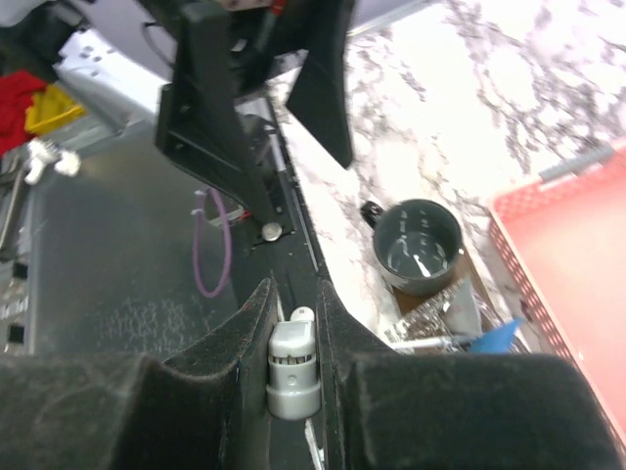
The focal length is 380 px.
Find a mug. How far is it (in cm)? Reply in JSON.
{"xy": [418, 235], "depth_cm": 47.8}
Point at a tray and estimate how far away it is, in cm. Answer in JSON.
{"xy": [558, 230], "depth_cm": 46.8}
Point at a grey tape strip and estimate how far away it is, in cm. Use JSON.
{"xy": [601, 154], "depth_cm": 40.6}
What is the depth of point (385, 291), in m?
0.502
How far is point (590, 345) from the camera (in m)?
0.416
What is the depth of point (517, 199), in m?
0.438
